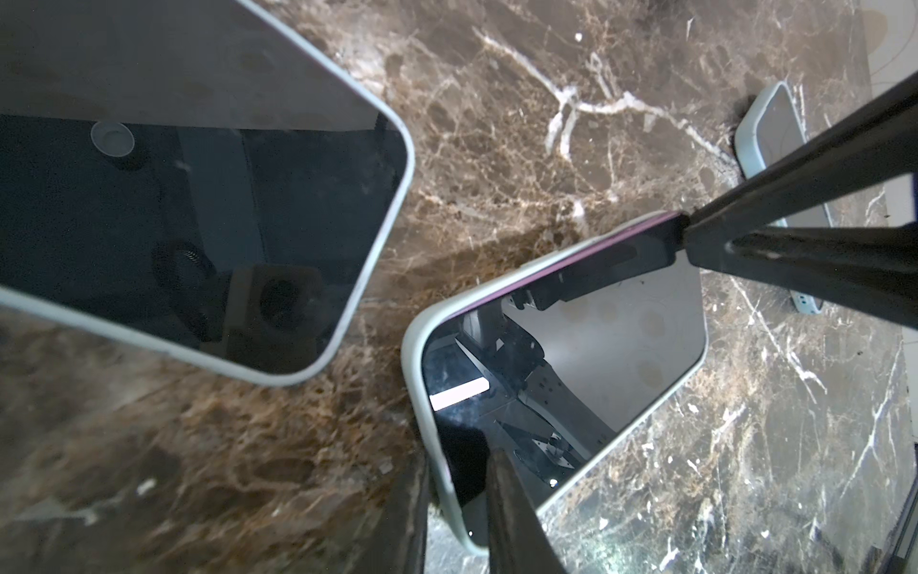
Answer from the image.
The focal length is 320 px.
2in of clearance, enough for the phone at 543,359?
nope
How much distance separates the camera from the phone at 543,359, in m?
0.108m
